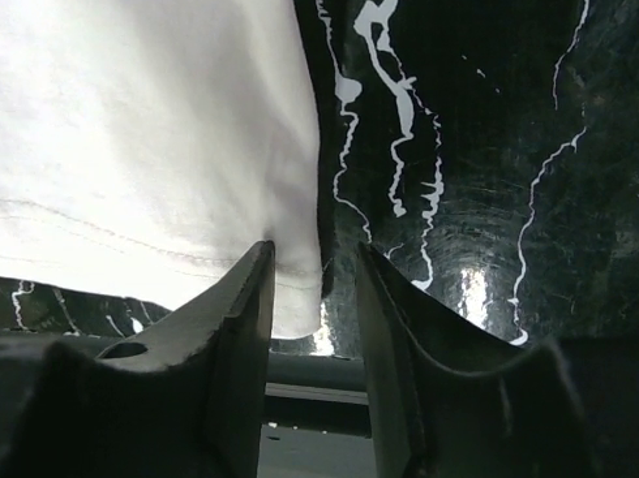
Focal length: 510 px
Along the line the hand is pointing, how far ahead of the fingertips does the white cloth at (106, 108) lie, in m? 0.025 metres
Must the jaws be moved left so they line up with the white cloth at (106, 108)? Yes
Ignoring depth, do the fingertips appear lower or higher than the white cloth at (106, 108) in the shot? Lower
